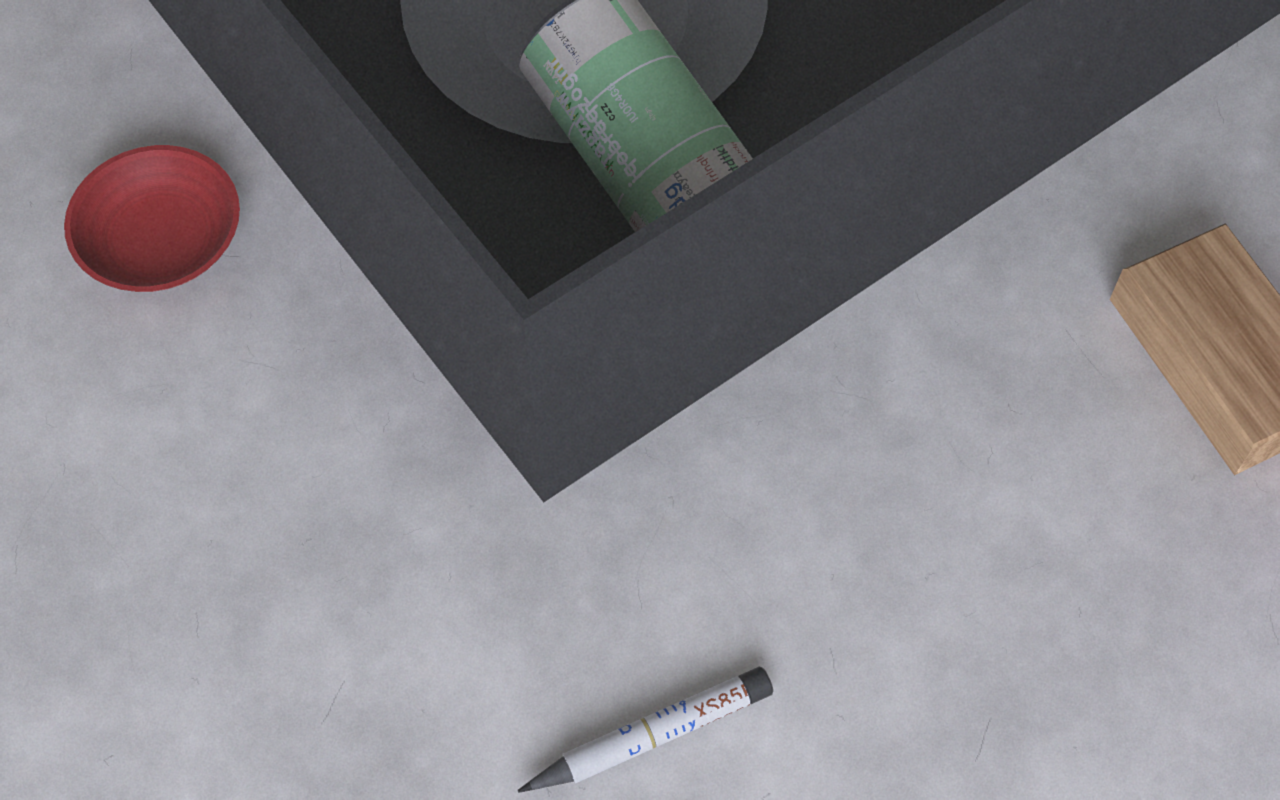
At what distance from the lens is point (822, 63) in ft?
3.221

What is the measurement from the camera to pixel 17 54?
0.988 m

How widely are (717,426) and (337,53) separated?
0.294 metres

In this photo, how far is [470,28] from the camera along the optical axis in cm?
98.3

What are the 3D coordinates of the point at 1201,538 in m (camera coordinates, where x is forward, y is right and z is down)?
(0.860, 0.259, 0.064)

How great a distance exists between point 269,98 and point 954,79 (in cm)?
32.1

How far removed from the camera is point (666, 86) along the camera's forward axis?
0.875m

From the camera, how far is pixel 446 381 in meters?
0.897

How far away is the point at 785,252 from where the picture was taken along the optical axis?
826mm

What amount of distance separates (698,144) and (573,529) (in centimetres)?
18.8

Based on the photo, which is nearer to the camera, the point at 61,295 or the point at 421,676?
the point at 421,676

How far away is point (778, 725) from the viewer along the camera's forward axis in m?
0.819

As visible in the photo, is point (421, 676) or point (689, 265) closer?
point (689, 265)

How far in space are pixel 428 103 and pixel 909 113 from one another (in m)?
0.285

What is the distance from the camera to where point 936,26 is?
0.993 metres

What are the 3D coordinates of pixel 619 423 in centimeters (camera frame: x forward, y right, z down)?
(85.3, -0.9, 1.1)
